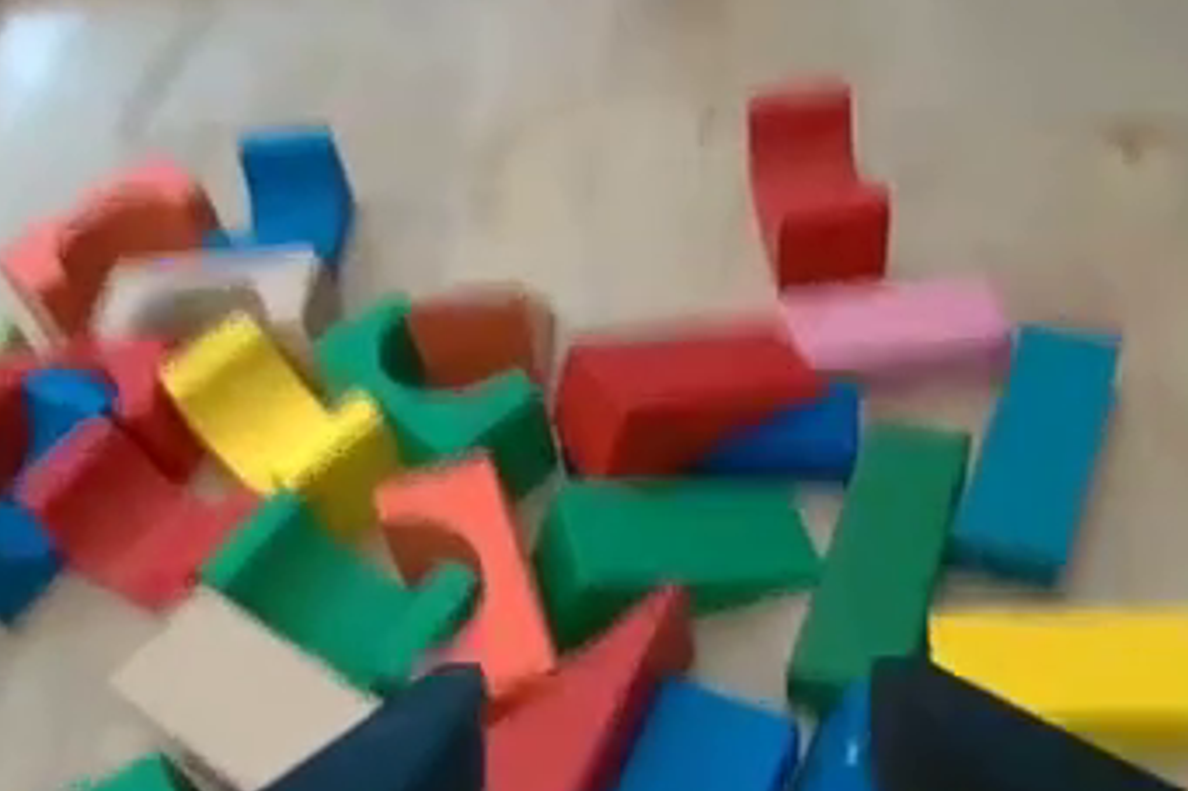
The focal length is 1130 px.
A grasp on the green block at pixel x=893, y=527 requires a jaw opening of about 2 cm.
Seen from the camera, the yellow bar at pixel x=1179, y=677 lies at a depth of 22 cm.
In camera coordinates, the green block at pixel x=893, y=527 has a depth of 25 cm.
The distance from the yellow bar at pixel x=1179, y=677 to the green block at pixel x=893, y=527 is 6 cm.
